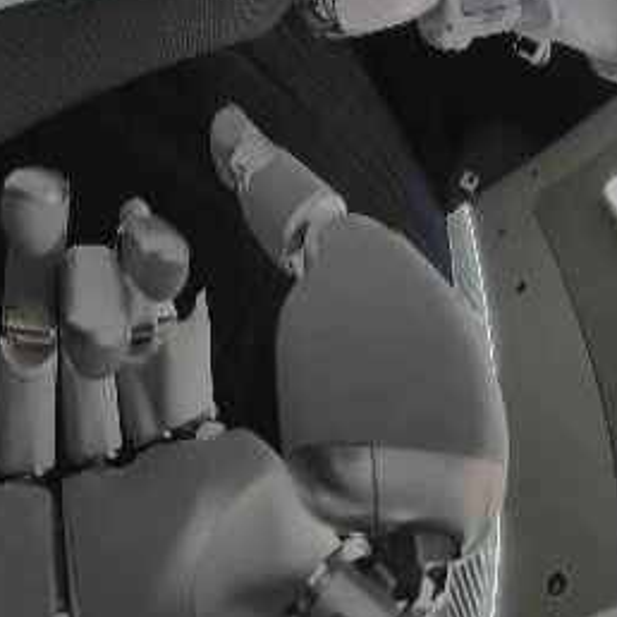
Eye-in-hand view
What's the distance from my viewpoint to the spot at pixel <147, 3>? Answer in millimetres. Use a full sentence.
The depth of the spot at pixel <147, 3> is 217mm.

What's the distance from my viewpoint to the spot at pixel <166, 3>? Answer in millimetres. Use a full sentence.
The depth of the spot at pixel <166, 3> is 244mm.

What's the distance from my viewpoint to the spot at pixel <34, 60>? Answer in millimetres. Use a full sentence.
The depth of the spot at pixel <34, 60> is 147mm.

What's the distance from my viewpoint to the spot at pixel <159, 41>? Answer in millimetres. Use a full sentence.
The depth of the spot at pixel <159, 41> is 289mm.

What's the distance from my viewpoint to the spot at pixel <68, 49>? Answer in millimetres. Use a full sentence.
The depth of the spot at pixel <68, 49> is 171mm.

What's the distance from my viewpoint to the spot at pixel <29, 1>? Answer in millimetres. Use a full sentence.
The depth of the spot at pixel <29, 1> is 107mm.

